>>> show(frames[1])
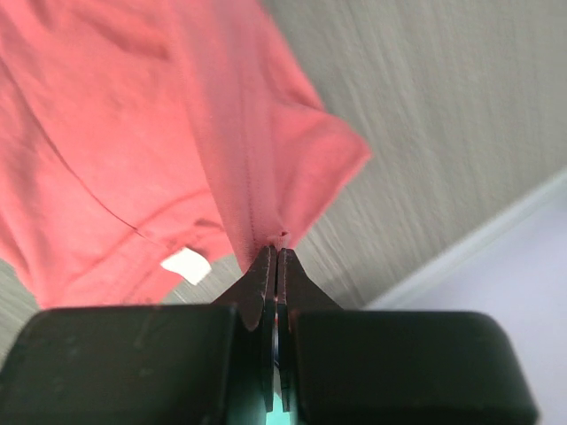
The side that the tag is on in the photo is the left.
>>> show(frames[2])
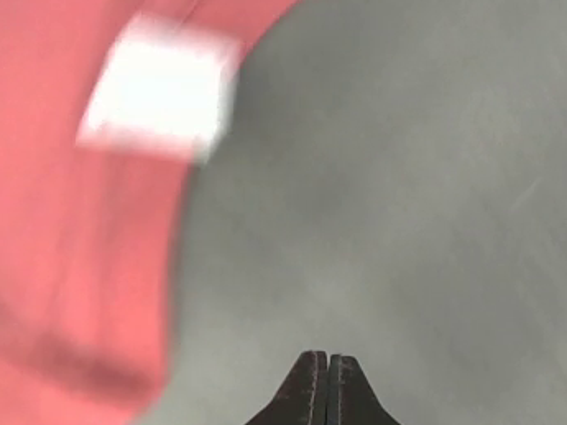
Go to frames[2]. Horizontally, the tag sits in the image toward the left.
